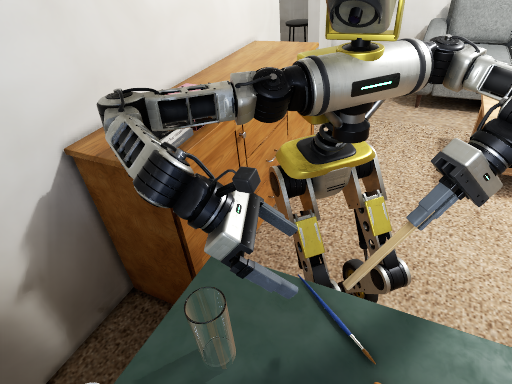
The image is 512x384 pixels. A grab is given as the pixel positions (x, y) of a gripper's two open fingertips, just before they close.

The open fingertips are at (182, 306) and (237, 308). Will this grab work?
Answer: Yes

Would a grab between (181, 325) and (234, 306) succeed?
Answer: Yes

